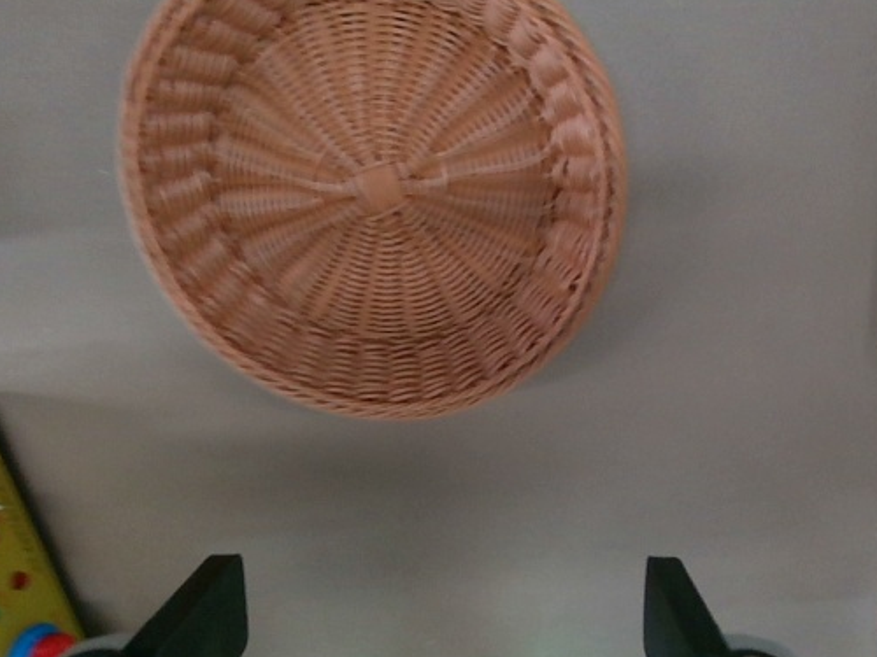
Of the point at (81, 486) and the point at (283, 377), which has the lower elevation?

The point at (81, 486).

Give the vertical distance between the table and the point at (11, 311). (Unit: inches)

About 0.0 in.

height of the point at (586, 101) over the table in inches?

About 2.3 in.

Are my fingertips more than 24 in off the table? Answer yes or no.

No.

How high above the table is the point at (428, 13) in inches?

About 0.6 in.

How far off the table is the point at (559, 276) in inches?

About 1.5 in.

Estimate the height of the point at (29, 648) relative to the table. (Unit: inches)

About 2.7 in.

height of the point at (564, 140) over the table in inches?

About 1.2 in.

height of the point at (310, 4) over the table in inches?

About 0.7 in.

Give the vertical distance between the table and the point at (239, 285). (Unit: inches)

About 0.9 in.

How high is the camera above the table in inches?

About 17.9 in.

